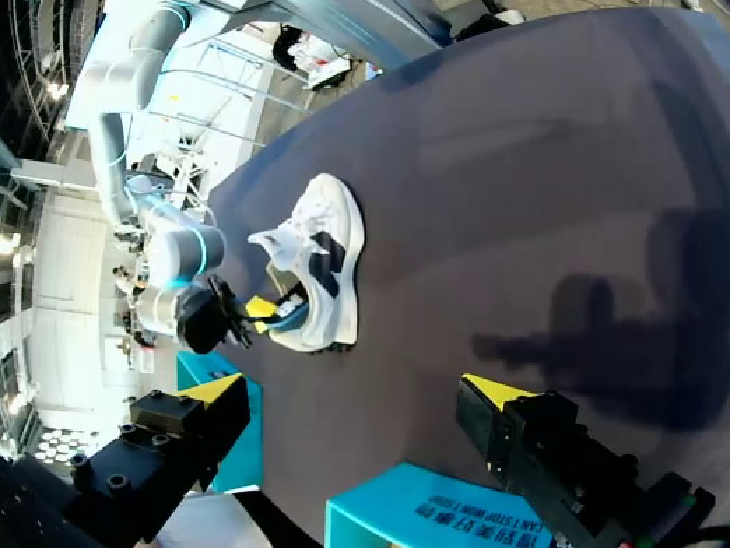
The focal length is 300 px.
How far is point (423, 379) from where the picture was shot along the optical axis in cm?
36.0

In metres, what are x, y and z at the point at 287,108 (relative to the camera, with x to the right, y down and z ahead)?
(-0.716, -1.550, 2.390)

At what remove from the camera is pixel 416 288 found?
0.386 metres

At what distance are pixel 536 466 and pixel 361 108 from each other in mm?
581

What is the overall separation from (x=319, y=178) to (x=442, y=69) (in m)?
0.277

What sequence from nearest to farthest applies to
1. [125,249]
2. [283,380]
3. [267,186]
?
[283,380], [267,186], [125,249]

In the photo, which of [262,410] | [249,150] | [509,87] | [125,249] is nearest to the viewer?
[509,87]

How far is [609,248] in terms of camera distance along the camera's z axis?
22.4 centimetres

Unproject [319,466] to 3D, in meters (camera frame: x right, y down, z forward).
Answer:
(-0.083, 0.367, 0.473)

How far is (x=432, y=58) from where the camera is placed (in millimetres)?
395

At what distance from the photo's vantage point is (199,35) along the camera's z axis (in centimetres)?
48.9

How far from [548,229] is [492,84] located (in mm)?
221

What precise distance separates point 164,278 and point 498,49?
2.257 ft

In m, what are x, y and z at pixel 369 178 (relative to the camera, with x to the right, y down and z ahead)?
(0.009, -0.156, 0.466)

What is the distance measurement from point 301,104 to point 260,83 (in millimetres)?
1188

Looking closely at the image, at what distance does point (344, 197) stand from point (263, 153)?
19.61 inches

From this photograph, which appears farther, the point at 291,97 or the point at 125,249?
the point at 125,249

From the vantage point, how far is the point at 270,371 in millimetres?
614

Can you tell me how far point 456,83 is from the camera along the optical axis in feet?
1.189

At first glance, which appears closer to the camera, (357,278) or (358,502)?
(358,502)

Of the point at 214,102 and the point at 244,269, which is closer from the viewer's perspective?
the point at 244,269

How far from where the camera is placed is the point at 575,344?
24.0 cm

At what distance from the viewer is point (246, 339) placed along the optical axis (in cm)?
45.0
